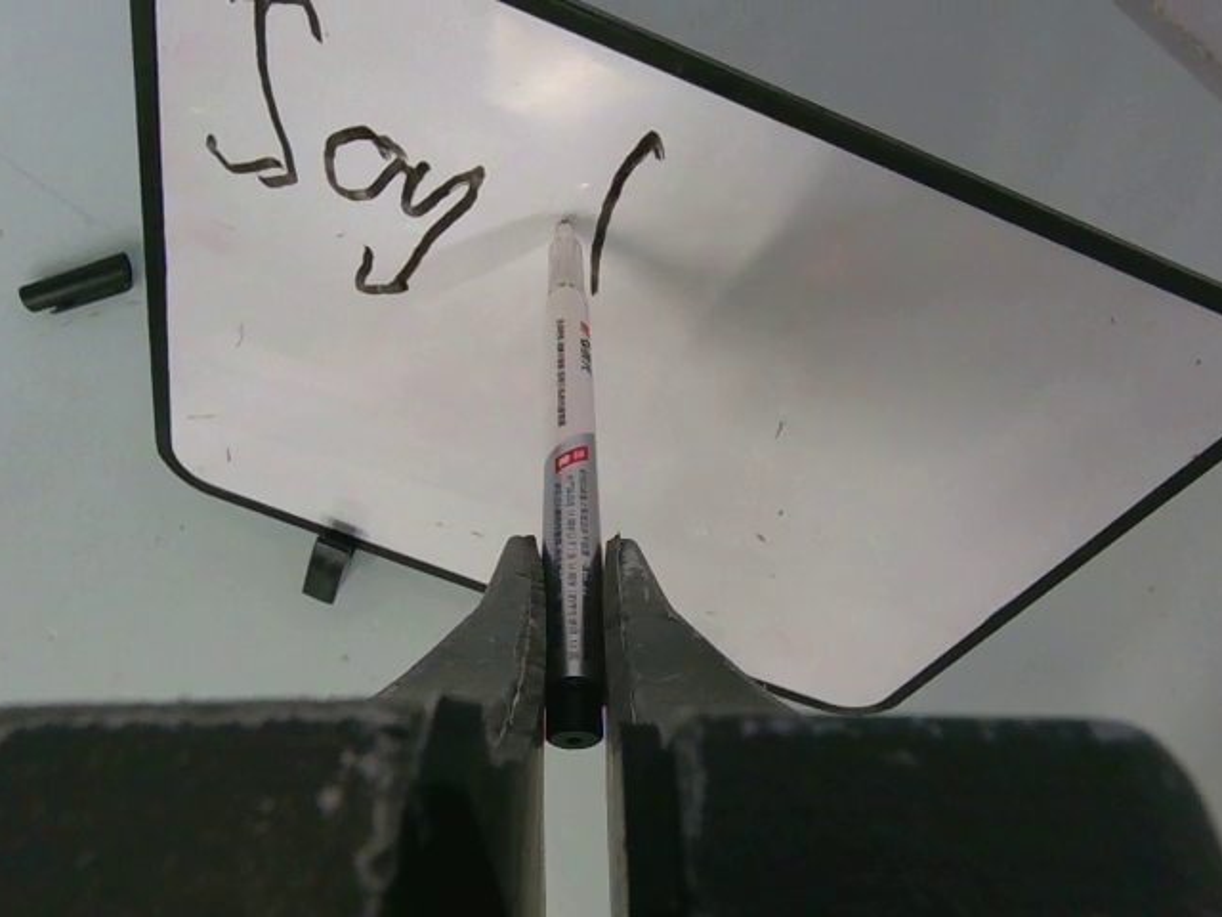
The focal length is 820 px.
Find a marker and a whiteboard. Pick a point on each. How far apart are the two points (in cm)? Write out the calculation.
Marker: at (568, 524), depth ~ 14.1 cm
Whiteboard: at (923, 383), depth ~ 23.1 cm
Gap in the image plane ~ 10.4 cm
Depth gap = 23.1 - 14.1 = 9.0 cm
Distance = sqrt(gap in the image plane**2 + depth gap**2) = sqrt(10.4**2 + 9.0**2) = 13.8 cm
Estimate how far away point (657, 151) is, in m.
0.20
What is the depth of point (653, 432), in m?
0.26
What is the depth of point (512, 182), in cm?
21.1
